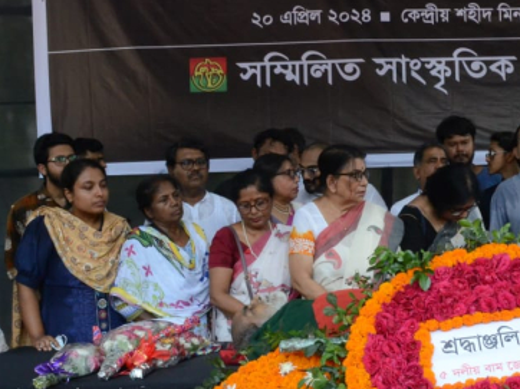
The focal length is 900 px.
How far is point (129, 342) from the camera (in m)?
3.02
